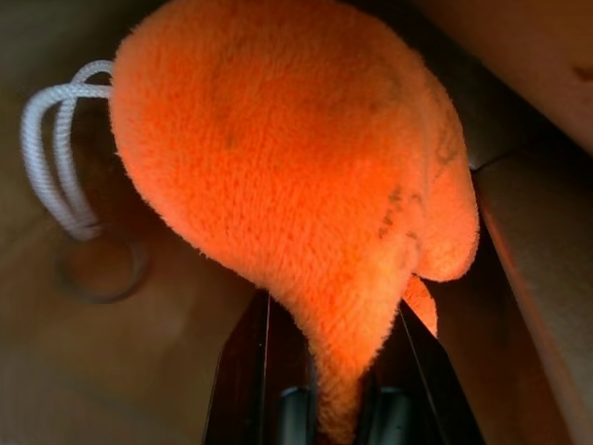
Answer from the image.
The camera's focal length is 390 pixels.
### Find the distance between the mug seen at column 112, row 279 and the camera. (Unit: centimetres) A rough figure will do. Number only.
No mug in this image.

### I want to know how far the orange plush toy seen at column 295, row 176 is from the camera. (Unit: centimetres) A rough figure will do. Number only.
6

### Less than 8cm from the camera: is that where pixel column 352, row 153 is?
Yes.

